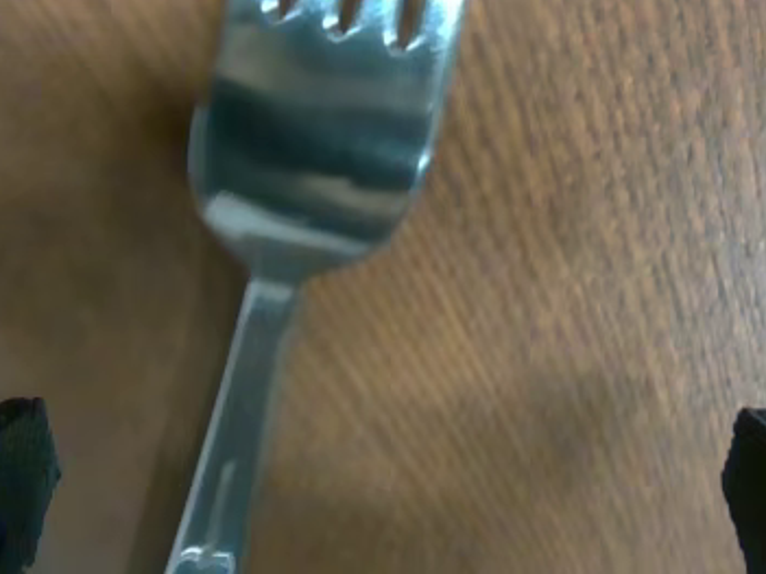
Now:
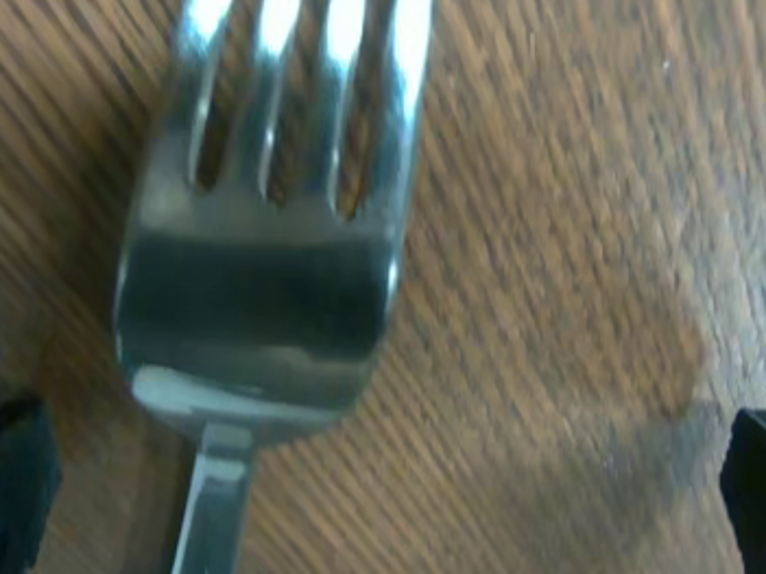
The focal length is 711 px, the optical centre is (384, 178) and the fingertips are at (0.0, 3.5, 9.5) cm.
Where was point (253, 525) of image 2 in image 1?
[289, 366]
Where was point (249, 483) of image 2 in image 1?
[294, 309]
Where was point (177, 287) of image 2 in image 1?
[247, 117]
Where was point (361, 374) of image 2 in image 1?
[398, 210]
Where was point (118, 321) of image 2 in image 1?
[193, 151]
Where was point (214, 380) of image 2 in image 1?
[272, 207]
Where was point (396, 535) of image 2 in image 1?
[417, 386]
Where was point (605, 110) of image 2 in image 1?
out of view
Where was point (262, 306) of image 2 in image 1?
[319, 138]
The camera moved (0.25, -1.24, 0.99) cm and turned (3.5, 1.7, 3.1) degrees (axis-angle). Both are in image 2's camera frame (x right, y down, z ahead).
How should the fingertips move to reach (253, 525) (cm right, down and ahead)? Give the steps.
In image 1: (289, 366)
Lens distortion: small
Without the rotation = (289, 366) rotated by (-3.5, -1.7, -3.1) degrees = (277, 420)
Shift in y = 420 - 525 = -105 px
Pixels from centre = 420 - 178 = 242 px
Depth = (focal length × move down - pixels from centre × move ahead) / shift = (711 × (-1.24) - 242 × 0.99) / (-105) = (-881.64 - 239.58) / (-105) = -1121.22 / (-105) = 10.7 cm
Right of the camera = (x - centre x) × depth / focal length = (253 - 384) × 10.7 / 711 = -2.0 cm
Down from the camera = (y - centre y) × depth / focal length = (525 - 178) × 10.7 / 711 = 5.2 cm
From the fingertips = (right, down, depth) - fingertips = (-2.0, 5.2, 10.7) - (0.0, 3.5, 9.5) = (-2.0, 1.7, 1.2) cm
Would closing now pinch that exact spot? no
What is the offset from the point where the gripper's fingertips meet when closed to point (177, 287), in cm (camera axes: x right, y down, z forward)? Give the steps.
In image 1: (247, 117)
Lens distortion: small
Without the rotation = (247, 117) rotated by (-3.5, -1.7, -3.1) degrees = (224, 168)
Shift in y = 168 - 287 = -119 px
Pixels from centre = 168 - 178 = -10 px
Depth = (focal length × move down - pixels from centre × move ahead) / shift = (711 × (-1.24) - (-10) × 0.99) / (-119) = (-881.64 - (-9.9)) / (-119) = -871.74 / (-119) = 7.3 cm
Right of the camera = (x - centre x) × depth / focal length = (177 - 384) × 7.3 / 711 = -2.1 cm
Down from the camera = (y - centre y) × depth / focal length = (287 - 178) × 7.3 / 711 = 1.1 cm
From the fingertips = (right, down, depth) - fingertips = (-2.1, 1.1, 7.3) - (0.0, 3.5, 9.5) = (-2.1, -2.4, -2.2) cm
Would closing now pinch that exact spot? no
